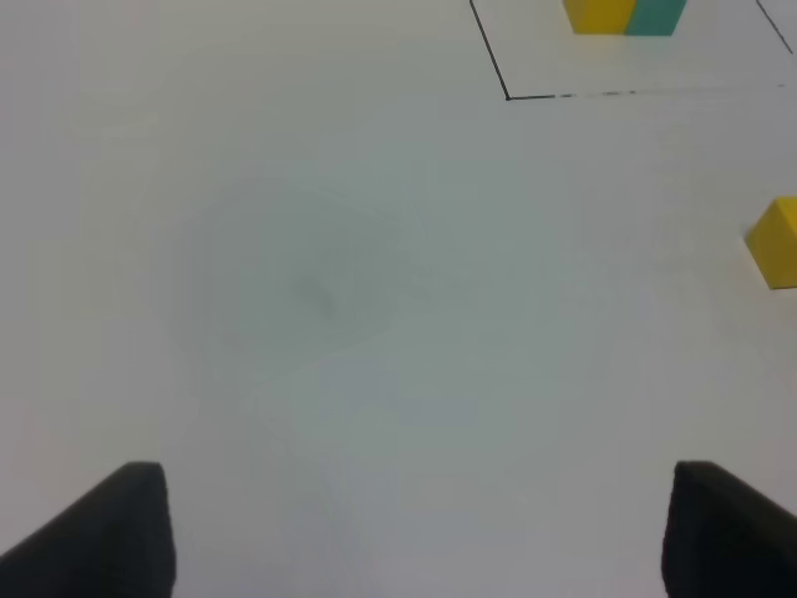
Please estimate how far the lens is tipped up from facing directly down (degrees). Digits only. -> 34
